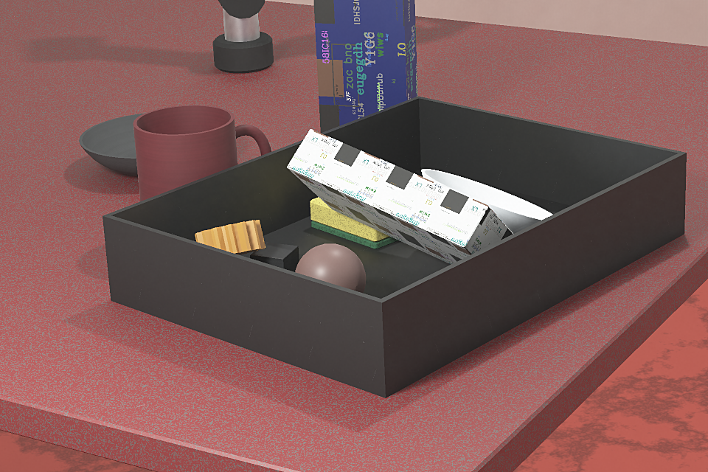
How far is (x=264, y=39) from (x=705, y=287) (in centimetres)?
174.7

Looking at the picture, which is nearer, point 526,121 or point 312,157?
point 312,157

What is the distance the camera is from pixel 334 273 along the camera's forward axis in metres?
1.393

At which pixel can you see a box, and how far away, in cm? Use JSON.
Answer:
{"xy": [395, 200], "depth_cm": 143.5}

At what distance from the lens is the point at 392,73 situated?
1.743 meters

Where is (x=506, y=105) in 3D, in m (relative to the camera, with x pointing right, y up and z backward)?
(0.165, 0.141, -1.937)

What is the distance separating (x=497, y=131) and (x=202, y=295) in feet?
1.299

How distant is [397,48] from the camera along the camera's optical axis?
1.732 m

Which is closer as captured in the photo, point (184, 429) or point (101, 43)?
point (184, 429)

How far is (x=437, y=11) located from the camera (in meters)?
4.290

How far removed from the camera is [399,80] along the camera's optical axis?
5.720 ft

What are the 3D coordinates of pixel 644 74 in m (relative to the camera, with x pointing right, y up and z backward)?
(0.329, 0.183, -2.027)

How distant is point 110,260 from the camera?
1.463m

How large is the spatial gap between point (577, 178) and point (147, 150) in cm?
38.8

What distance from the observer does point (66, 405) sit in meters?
1.301

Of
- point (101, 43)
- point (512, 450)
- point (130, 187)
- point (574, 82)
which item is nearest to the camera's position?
point (512, 450)

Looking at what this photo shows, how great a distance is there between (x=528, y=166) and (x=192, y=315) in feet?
1.303

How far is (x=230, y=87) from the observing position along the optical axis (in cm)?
204.8
